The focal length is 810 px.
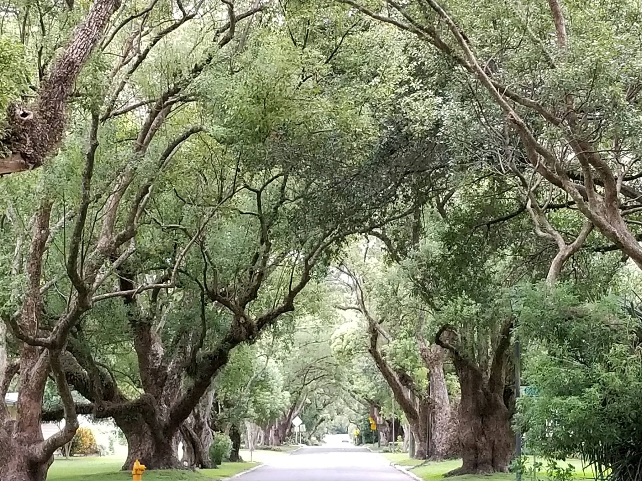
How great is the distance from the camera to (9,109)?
8344 mm

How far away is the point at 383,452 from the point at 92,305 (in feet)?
156

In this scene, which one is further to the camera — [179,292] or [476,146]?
[179,292]

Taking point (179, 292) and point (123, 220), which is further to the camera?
point (179, 292)

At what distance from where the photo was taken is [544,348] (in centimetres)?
1191

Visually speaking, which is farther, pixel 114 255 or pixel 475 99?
pixel 114 255

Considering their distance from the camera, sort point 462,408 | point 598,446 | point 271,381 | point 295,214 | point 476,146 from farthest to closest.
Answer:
1. point 271,381
2. point 462,408
3. point 295,214
4. point 476,146
5. point 598,446

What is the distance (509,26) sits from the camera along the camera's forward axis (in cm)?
1208

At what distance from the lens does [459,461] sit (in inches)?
1200

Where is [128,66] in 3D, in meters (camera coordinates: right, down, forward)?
(-3.90, -3.52, 16.44)

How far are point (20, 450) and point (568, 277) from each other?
11725mm

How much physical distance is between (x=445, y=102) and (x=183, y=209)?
22.2ft

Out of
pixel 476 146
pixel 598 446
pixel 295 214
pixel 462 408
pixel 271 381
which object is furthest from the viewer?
pixel 271 381

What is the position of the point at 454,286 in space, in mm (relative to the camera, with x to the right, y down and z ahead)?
(2981, 1022, 18172)

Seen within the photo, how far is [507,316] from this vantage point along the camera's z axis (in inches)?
704

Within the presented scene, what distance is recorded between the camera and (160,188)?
55.3 feet

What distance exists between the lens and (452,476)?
23.0 metres

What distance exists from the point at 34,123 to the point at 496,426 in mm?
17907

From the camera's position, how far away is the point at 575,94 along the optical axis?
1133 cm

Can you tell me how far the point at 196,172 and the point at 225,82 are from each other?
14.5 ft

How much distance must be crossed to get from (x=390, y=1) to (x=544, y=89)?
2.59 meters

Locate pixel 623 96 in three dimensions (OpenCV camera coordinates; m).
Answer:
(4.25, -2.02, 11.39)

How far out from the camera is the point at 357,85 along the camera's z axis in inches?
582
